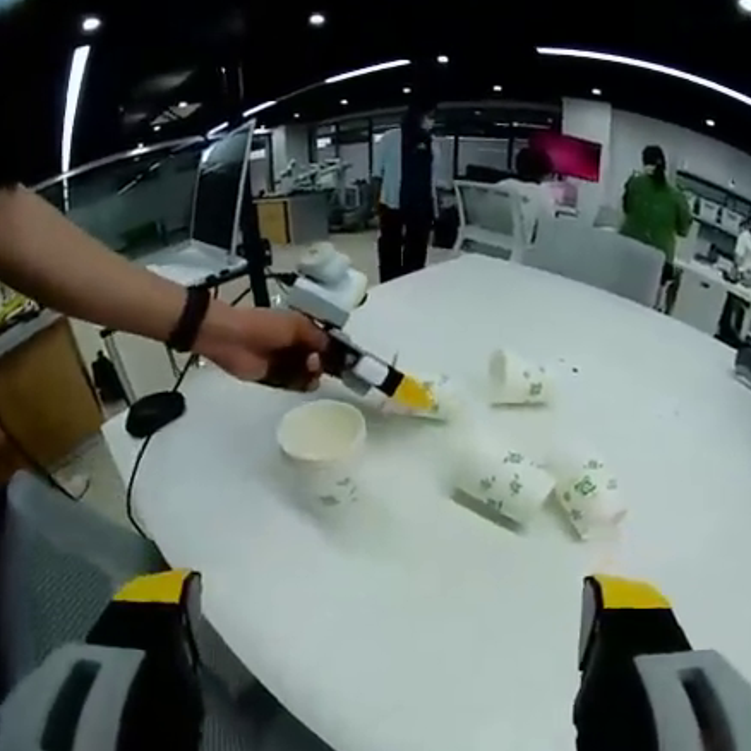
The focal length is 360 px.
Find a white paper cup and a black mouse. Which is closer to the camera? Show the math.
White paper cup: pixel (321, 434), depth ≈ 29.2 cm
Black mouse: pixel (156, 408), depth ≈ 43.6 cm
Comparison: 29.2 < 43.6
Closer: white paper cup
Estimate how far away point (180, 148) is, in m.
3.99
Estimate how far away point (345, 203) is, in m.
4.57
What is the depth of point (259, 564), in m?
0.29
